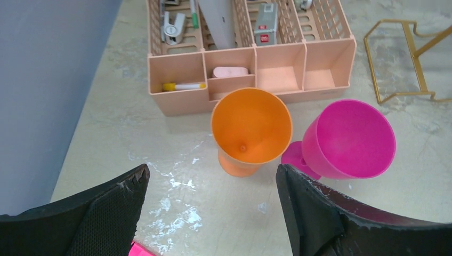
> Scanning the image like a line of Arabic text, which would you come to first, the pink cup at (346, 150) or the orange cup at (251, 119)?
The pink cup.
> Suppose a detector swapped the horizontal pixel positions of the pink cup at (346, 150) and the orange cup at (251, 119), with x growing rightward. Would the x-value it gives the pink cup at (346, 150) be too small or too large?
Too small.
